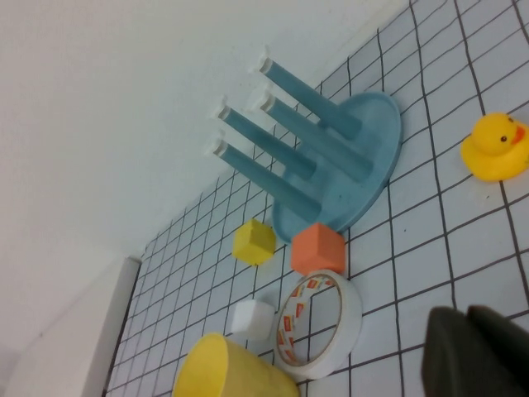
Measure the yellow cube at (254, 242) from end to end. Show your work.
Real size ~ 4.5 cm
Opposite edges: (235, 234), (274, 251)
Apparent size = sqrt((274 - 235)**2 + (251 - 234)**2) = 43 px
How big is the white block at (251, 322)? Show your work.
Real size ~ 3.3 cm
Opposite edges: (248, 339), (257, 301)
Apparent size = sqrt((257 - 248)**2 + (339 - 301)**2) = 39 px
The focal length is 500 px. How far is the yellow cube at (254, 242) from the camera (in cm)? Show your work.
Depth = focal length * real size / apparent size = 500 * 4.5 / 43 = 52.3 cm
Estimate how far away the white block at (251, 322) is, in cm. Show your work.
Depth = focal length * real size / apparent size = 500 * 3.3 / 39 = 42.3 cm
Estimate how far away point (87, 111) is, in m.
0.65
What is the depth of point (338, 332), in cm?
35.7
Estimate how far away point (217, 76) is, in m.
0.61
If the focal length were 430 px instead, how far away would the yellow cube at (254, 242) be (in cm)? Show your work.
Depth = focal length * real size / apparent size = 430 * 4.5 / 43 = 45.0 cm
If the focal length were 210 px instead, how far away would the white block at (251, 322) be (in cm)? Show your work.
Depth = focal length * real size / apparent size = 210 * 3.3 / 39 = 17.8 cm
